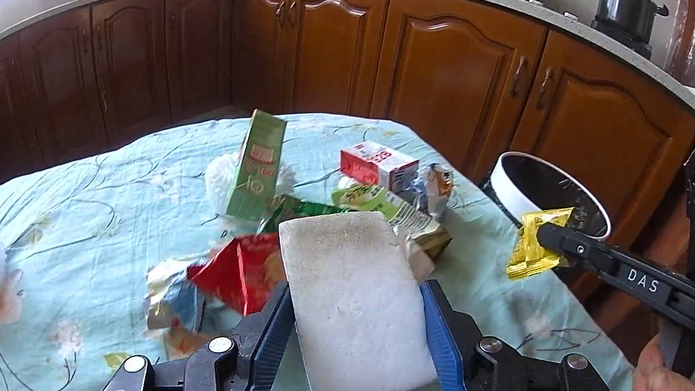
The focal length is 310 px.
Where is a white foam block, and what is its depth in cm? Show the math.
Position in the image: (357, 300)
Opposite edges: (295, 318), (420, 293)
Size in the image = √((420 − 295)² + (318 − 293)²) = 127 px
True size ≈ 4.7 cm
Distance = focal length × true size / size in the image = 310 × 4.7 / 127 = 11.5 cm
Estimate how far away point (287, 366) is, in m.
0.18
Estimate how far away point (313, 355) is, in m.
0.09
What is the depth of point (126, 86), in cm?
99.9
